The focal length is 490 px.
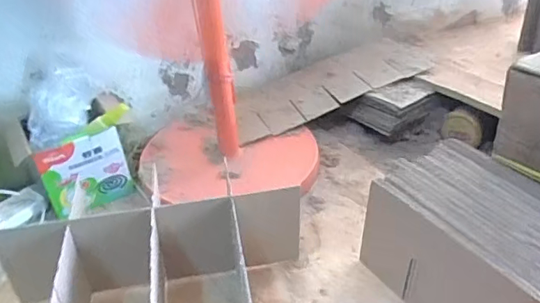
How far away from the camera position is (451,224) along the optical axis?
54.7 centimetres

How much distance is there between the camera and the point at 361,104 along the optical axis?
3.180 ft

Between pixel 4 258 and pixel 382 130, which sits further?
pixel 382 130

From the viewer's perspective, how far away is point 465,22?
1.276 meters

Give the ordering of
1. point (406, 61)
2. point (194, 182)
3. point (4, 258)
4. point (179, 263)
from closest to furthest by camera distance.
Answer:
point (4, 258) → point (179, 263) → point (194, 182) → point (406, 61)

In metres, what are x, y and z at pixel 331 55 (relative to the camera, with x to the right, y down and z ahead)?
(0.138, -0.215, 1.097)

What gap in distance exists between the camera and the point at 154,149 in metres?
0.898

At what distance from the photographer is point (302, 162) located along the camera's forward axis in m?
0.868

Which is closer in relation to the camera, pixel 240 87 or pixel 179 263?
pixel 179 263

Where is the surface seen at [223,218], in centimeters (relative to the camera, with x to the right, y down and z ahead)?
(-6.2, 8.8, 64.0)

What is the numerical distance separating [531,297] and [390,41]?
737 mm

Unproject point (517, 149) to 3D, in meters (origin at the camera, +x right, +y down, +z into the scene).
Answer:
(0.315, -0.002, 0.621)

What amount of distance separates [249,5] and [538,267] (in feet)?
2.422

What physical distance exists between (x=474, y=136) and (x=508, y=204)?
1.164 ft

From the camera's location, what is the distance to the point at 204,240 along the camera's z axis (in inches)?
25.72

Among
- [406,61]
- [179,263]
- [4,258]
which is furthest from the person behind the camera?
[406,61]

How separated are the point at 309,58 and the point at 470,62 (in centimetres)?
34.5

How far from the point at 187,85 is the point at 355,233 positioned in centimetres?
46.5

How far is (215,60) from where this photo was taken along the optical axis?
784mm

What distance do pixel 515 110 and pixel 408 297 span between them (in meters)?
0.262

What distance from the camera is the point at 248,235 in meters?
0.672

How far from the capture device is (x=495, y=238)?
0.528 metres
